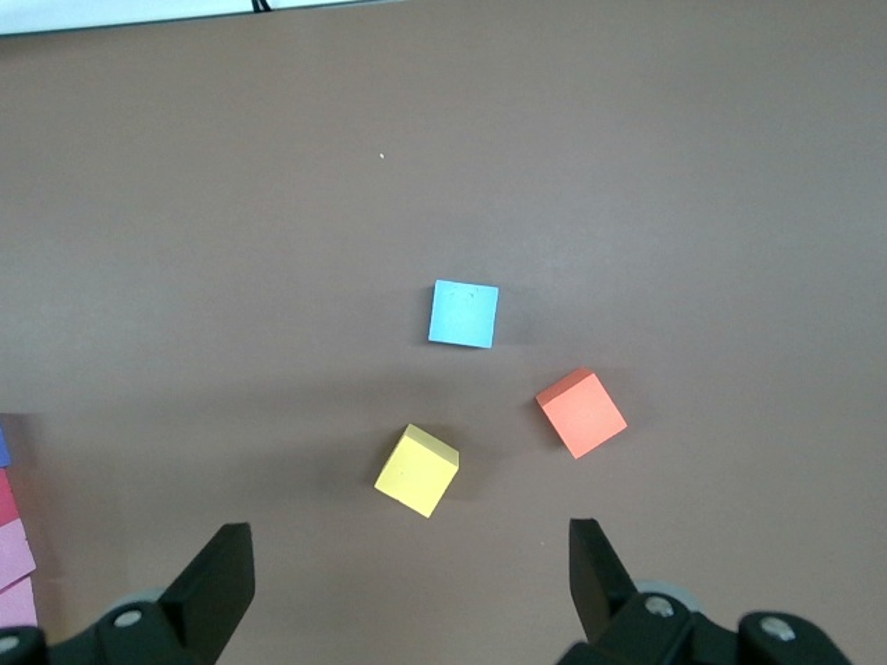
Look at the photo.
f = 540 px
Q: To center the blue block located at column 463, row 311 on the gripper's axis, what sideways and vertical motion is required?
A: Slide 1.2 inches right and 1.6 inches up.
Q: How much left-right adjustment before the fingers are lined up with the orange cube located at column 577, row 405?
A: 5.6 inches right, approximately.
Q: Would moving the gripper 9 inches in its pointing direction leave it still before the yellow block located at column 417, row 474? (Y/N)
A: Y
Q: Would moving the gripper 20 inches in its pointing direction leave it still before the blue block located at column 463, row 311? (Y/N)
A: N
